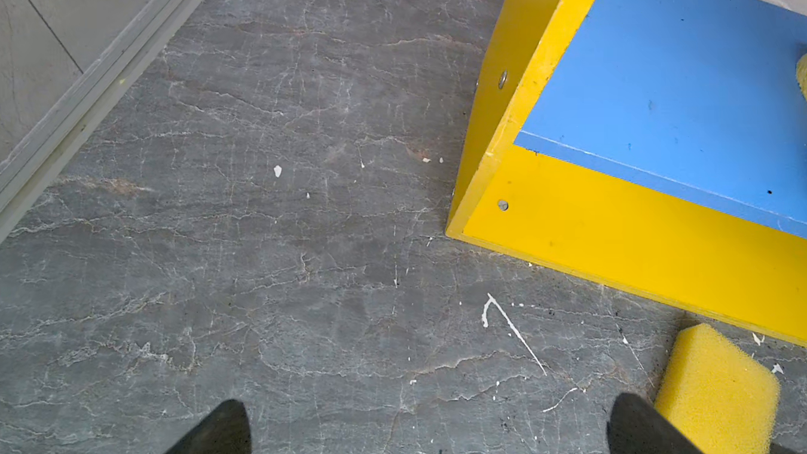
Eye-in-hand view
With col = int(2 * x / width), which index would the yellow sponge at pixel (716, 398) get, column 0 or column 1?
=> column 1
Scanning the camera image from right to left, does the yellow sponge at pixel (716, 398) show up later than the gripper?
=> no
